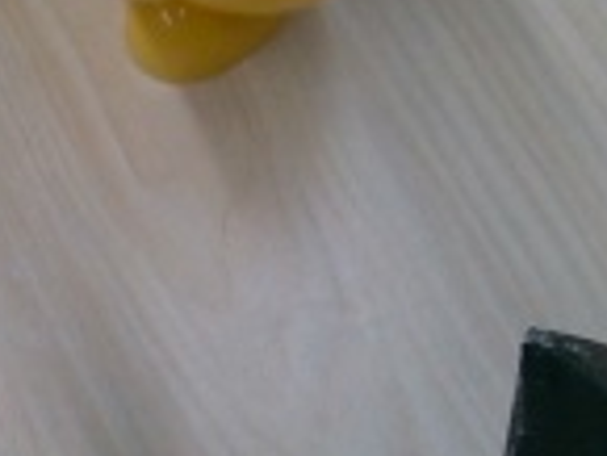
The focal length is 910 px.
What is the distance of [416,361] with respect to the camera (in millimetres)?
198

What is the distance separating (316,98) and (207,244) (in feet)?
0.15

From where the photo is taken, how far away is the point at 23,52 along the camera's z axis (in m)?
0.21

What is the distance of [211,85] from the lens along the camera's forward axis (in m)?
0.22

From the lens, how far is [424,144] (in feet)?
0.72

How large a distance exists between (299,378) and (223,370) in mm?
16

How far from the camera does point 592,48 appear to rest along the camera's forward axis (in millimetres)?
237

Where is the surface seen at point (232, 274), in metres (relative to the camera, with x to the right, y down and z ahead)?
(-0.016, 0.010, 0.198)

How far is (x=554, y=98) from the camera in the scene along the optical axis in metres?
0.23

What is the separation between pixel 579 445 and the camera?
94mm

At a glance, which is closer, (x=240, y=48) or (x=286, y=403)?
(x=286, y=403)

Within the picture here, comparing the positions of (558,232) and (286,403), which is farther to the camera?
(558,232)

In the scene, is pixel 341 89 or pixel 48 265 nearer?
pixel 48 265

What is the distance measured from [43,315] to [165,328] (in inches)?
1.03

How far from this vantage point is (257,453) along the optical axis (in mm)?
184

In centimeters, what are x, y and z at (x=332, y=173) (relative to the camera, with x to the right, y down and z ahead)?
(0.6, -1.2, 21.2)

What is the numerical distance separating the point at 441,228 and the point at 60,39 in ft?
0.32

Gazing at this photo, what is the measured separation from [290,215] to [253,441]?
0.168ft

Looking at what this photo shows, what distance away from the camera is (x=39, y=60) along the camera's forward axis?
0.21 m

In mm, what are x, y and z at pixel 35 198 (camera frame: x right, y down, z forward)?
(-59, -7, 198)
